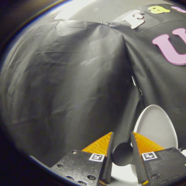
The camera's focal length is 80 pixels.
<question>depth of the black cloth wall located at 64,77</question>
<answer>46.2 centimetres from the camera.</answer>
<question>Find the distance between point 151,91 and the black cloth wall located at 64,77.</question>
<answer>The distance is about 55.4 centimetres.</answer>
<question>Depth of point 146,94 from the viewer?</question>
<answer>It's about 45.7 centimetres away.</answer>
